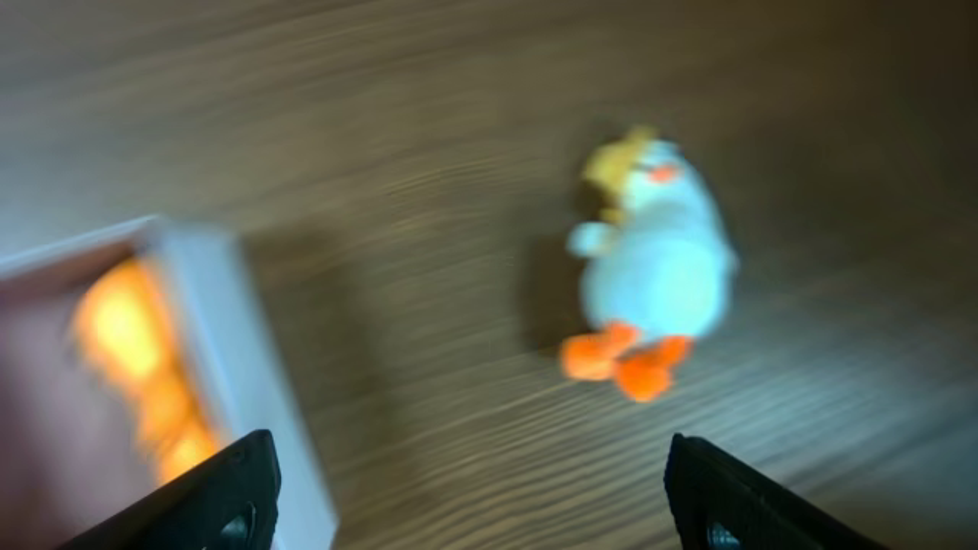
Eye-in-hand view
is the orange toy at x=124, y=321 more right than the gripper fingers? Nope
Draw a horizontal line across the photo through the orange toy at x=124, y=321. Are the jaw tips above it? Nope
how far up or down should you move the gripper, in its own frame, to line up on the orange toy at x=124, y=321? Down by 4.7 centimetres
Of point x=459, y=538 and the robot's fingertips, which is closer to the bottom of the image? Point x=459, y=538
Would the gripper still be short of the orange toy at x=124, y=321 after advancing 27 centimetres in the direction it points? Nope
